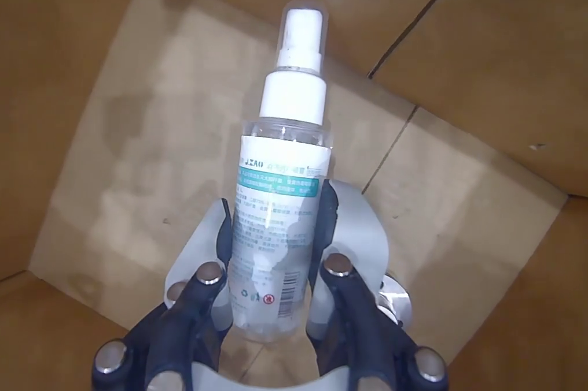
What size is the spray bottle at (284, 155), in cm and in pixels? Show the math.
Real size ≈ 14.6 cm
Edges: (266, 341), (300, 3)
Apparent size = √((300 - 266)² + (341 - 3)²) = 340 px
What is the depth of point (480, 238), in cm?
16.3
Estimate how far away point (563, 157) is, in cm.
11.8
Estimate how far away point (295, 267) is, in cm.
11.9
